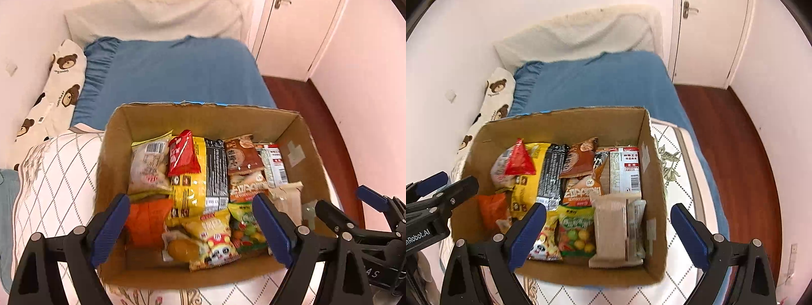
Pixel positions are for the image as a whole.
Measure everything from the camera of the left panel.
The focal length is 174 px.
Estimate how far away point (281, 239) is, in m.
0.072
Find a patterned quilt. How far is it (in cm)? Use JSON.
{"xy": [57, 169], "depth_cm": 27.6}
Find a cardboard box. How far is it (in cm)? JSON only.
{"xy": [250, 116], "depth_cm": 27.5}
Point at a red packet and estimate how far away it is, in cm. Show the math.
Pixel: (182, 156)
Opposite edges: (178, 135), (184, 173)
Apparent span = sqrt((184 - 178)^2 + (173 - 135)^2) = 38 px
True span ≈ 5.6 cm
Distance = focal length * true span / apparent span = 174 * 5.6 / 38 = 25.6 cm
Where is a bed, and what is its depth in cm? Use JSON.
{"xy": [178, 74], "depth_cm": 92.0}
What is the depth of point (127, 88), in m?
0.860
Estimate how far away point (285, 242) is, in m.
0.068
